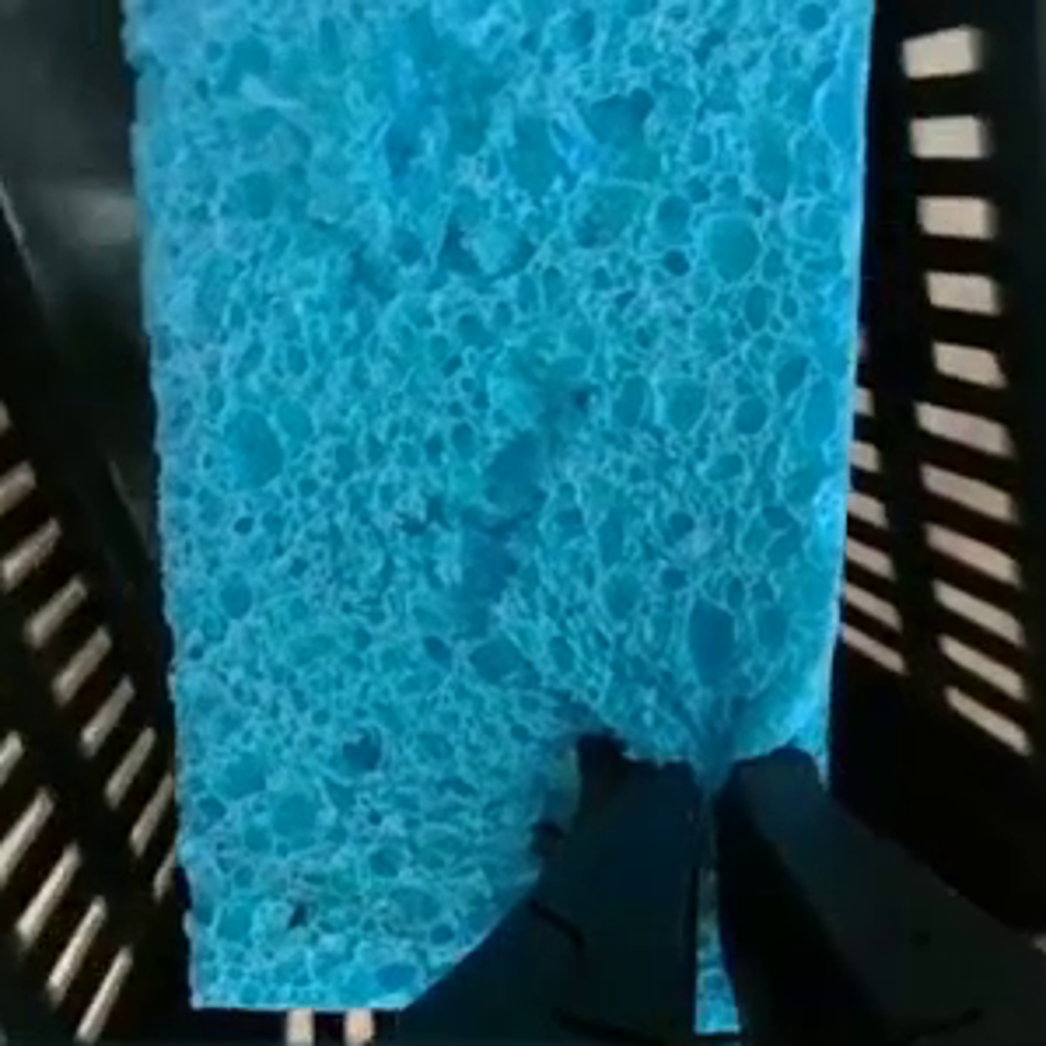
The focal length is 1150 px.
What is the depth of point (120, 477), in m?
0.146
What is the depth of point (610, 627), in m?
0.103
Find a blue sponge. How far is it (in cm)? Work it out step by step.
Pixel: (502, 456)
Edges: (159, 505), (844, 505)
Size in the image = 844 - 159 = 685 px
Physical size ≈ 6.1 cm
Distance from the camera = focal length · physical size / size in the image = 1150 · 6.1 / 685 = 10.2 cm
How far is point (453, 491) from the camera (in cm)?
9.9
